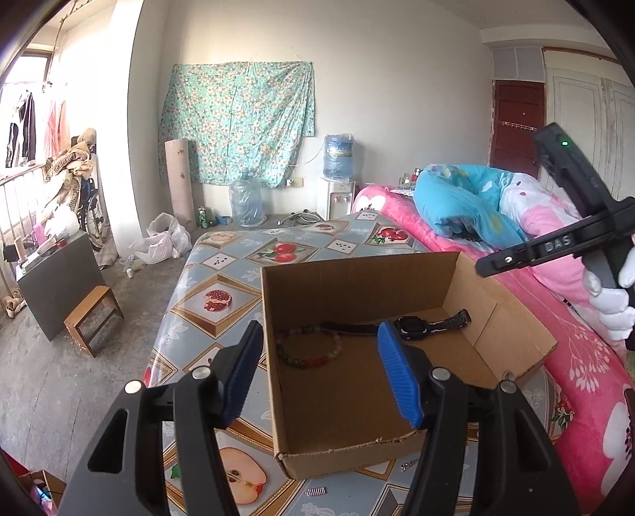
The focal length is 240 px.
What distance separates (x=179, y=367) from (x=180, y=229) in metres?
1.54

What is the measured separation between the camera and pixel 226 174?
1.89m

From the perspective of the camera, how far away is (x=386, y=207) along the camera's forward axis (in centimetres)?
81.8

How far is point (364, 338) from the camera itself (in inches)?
13.38

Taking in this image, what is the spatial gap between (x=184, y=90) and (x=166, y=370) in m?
2.17

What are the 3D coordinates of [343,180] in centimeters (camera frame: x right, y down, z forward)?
(21.7, -73.6, 196.9)

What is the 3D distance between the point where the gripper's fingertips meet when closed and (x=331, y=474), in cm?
17.4

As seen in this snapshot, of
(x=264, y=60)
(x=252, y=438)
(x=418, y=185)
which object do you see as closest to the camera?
(x=252, y=438)

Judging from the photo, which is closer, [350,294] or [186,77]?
[350,294]

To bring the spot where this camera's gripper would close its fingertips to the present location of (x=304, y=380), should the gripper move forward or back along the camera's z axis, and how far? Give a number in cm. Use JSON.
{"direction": "forward", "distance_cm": 14.6}

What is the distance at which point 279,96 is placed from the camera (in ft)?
5.42

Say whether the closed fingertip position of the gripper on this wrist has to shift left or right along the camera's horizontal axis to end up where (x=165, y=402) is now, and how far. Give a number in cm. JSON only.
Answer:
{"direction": "left", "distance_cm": 5.3}

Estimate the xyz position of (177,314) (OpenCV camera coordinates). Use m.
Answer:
(-0.237, 0.079, 0.361)

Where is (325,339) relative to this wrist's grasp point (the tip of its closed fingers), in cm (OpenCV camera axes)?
(1.1, 6.6, 20.5)

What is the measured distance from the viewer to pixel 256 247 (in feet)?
1.93

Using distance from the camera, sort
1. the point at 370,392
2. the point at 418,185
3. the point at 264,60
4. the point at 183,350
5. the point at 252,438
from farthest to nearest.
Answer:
the point at 264,60, the point at 418,185, the point at 183,350, the point at 370,392, the point at 252,438

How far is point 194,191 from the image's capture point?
188.3cm

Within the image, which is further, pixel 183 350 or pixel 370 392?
pixel 183 350

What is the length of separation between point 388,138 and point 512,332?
2.25m

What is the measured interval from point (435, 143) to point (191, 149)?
2359 mm

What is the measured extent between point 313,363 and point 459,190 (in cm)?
55.6

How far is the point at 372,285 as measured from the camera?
34.1 cm

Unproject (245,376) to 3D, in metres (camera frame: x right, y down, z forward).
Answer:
(-0.029, 0.043, 0.088)

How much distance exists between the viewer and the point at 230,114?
1634 millimetres

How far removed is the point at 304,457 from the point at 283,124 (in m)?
2.15

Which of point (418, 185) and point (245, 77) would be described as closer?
point (418, 185)

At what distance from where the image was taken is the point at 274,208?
215.5 cm
